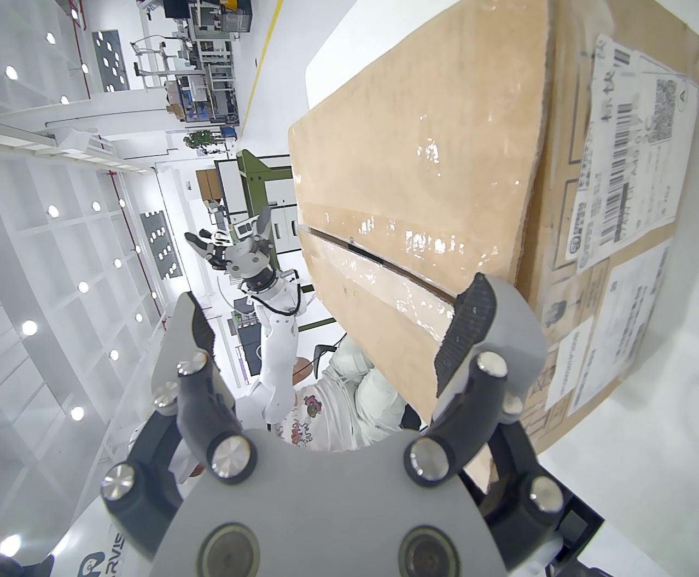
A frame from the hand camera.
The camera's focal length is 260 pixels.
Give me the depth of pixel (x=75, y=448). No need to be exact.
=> 3.6 m
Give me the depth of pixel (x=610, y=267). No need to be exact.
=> 0.1 m
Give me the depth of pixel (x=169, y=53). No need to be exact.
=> 4.2 m
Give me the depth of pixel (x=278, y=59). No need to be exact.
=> 2.6 m
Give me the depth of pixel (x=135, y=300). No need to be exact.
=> 5.9 m
